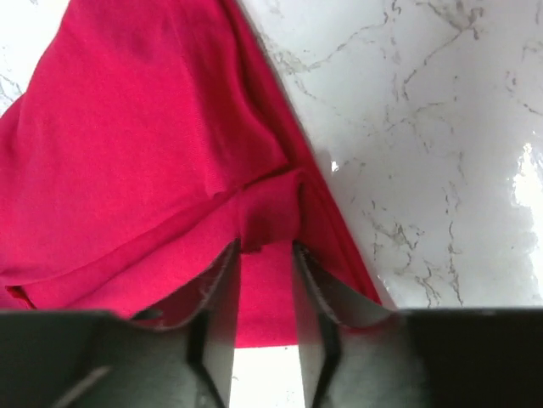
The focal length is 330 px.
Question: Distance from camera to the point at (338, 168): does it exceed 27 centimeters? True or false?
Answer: False

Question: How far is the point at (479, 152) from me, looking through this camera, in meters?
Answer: Approx. 0.105 meters

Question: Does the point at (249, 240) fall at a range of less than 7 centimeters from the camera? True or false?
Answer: False

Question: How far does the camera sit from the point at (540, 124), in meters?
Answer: Approx. 0.095 meters

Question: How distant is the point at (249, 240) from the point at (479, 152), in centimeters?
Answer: Approx. 9.1 centimeters

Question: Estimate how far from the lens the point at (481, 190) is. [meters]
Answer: Approx. 0.108 meters

